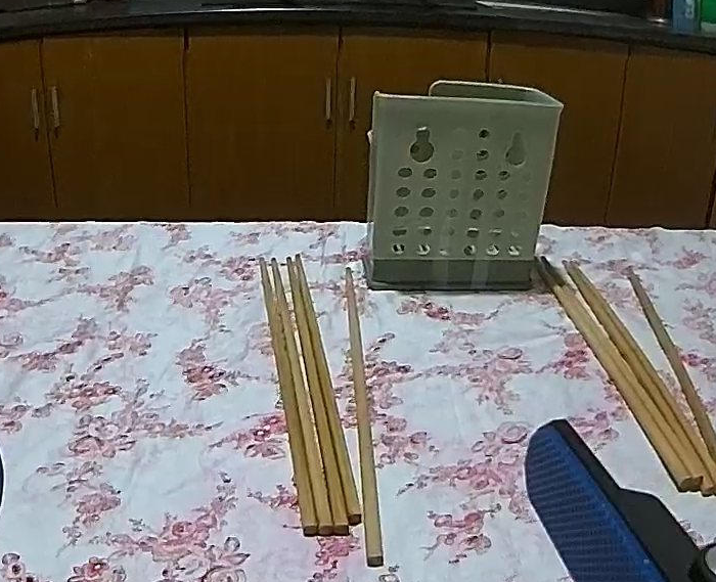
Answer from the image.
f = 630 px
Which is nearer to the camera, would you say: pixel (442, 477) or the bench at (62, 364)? Looks like pixel (442, 477).
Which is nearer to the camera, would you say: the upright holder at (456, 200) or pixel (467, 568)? Looks like pixel (467, 568).
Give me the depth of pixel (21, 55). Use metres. I'd say 1.360 m.
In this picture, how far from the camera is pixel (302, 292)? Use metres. Roughly 0.450 m.
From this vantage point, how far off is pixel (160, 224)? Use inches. I'd say 21.5 in.
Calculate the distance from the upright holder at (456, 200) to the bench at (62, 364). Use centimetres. ~28.3 cm
